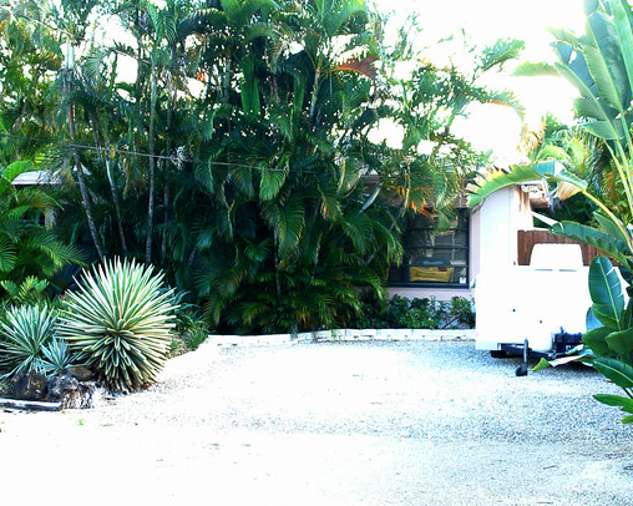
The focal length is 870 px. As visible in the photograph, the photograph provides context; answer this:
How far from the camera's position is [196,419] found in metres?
9.00

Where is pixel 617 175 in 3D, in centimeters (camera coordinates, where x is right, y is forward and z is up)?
(341, 1030, 89)

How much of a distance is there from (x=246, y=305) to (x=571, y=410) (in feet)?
23.1

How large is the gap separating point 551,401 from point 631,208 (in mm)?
3933

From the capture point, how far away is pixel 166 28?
14.2 metres

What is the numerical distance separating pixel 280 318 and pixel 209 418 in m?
6.72

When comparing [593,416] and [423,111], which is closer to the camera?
[593,416]

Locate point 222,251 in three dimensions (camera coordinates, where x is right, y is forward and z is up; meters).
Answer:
(-1.70, 15.51, 0.03)

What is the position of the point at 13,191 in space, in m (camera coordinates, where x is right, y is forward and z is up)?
(-4.77, 13.20, 0.97)

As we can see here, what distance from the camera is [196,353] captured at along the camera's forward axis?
1249 centimetres

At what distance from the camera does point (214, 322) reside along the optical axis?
15.2 m

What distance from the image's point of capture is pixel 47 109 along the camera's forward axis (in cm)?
1621

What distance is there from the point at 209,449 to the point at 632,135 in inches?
171

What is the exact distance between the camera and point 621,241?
22.9 ft

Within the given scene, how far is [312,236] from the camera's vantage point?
15.3 meters

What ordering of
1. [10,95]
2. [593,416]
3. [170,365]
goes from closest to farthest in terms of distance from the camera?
[593,416]
[170,365]
[10,95]

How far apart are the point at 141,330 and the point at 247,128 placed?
5.97 meters

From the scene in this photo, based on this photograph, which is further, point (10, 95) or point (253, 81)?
point (10, 95)

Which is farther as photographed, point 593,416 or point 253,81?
point 253,81

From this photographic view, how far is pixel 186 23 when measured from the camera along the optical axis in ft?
47.7

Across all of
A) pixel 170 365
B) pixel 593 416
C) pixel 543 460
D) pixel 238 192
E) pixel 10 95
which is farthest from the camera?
pixel 10 95

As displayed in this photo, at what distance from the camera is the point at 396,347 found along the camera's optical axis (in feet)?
49.1

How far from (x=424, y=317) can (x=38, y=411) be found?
9.80m
